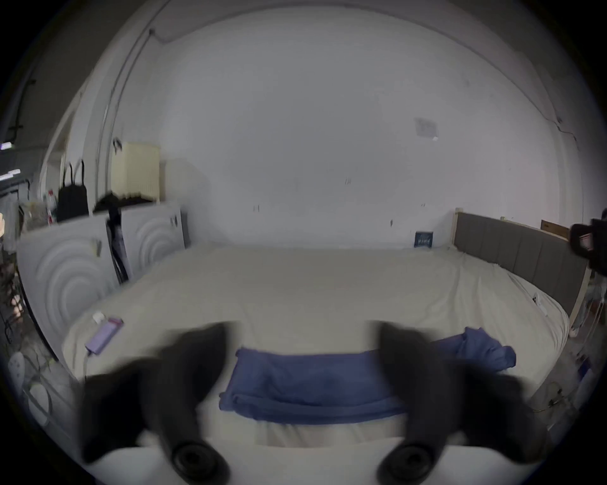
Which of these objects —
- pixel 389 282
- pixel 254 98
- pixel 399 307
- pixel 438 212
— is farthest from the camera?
pixel 438 212

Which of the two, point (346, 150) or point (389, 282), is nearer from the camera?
point (389, 282)

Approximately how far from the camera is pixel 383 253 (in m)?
1.068

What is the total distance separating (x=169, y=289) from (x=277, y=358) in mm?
517

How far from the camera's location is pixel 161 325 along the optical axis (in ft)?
1.223

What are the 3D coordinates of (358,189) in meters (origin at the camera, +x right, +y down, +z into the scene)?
(0.376, -0.372, 1.179)

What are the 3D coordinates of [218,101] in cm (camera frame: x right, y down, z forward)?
(-68.6, -114.4, 104.5)

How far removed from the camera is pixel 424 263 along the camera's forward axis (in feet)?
2.814

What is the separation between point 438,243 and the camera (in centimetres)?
122.9

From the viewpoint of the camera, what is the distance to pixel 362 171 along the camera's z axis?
1.147 metres

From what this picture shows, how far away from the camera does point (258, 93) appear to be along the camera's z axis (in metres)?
1.027

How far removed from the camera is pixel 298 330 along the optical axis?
0.426 meters

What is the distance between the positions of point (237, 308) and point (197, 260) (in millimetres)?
537

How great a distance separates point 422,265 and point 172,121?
2.226m

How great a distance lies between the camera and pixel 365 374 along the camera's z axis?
0.288 meters

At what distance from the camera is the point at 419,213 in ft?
3.902

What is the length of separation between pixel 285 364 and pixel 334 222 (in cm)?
103.5

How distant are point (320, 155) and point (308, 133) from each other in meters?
0.185

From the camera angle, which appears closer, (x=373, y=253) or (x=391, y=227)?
(x=373, y=253)

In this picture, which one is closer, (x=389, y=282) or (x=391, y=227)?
(x=389, y=282)

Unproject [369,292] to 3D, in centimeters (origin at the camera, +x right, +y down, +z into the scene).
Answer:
(23.7, 18.0, 60.8)

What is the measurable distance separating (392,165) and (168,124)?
194.6 centimetres

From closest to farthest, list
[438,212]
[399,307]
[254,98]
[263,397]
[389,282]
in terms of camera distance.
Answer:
[263,397] < [399,307] < [389,282] < [254,98] < [438,212]
